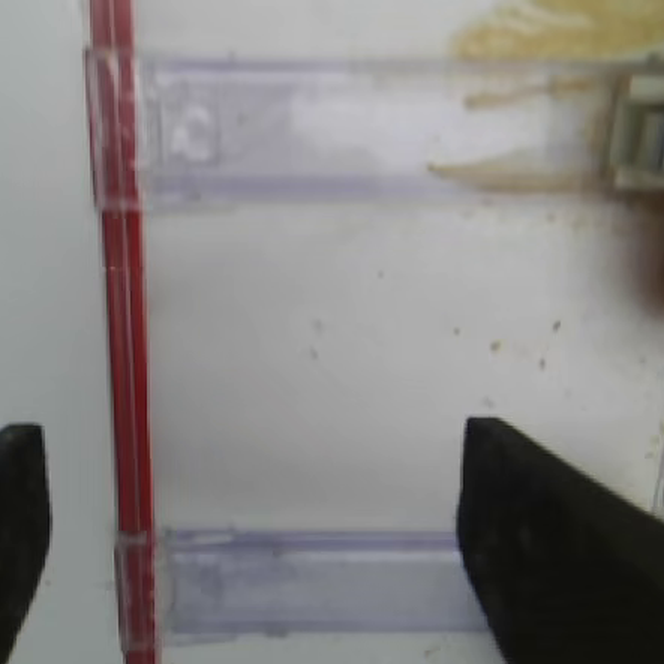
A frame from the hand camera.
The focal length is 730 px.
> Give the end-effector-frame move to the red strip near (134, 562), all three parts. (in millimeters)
Left: 37 mm, down: 93 mm, forward: 87 mm
